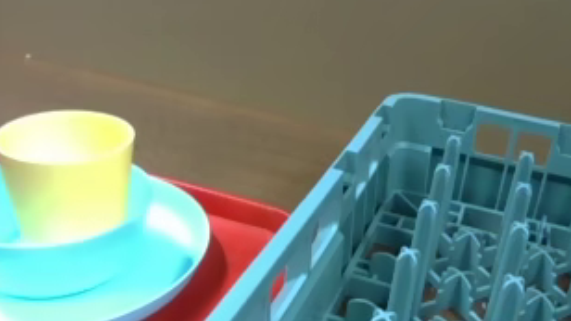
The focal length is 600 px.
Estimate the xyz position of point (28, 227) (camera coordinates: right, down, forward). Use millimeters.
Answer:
(-149, 39, 379)

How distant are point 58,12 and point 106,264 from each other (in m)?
0.47

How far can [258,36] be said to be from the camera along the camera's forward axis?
0.65 meters

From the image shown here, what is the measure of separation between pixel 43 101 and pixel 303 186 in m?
0.31

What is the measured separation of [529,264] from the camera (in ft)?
1.31

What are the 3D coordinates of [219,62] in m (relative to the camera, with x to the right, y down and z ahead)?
(-0.070, -0.109, 0.683)

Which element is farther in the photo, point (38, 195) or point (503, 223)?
point (503, 223)

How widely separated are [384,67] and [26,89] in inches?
15.40

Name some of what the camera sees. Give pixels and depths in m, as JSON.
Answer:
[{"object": "cup", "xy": [65, 171], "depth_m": 0.356}]

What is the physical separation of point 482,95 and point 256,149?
0.749 ft

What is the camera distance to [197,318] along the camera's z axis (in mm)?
379

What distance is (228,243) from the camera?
0.45 metres

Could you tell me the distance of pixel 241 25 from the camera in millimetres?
654

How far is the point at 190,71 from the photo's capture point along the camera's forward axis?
705 millimetres

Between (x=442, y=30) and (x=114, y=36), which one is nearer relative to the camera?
(x=442, y=30)

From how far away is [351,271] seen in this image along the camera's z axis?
398 mm

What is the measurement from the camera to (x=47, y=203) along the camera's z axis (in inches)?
14.36
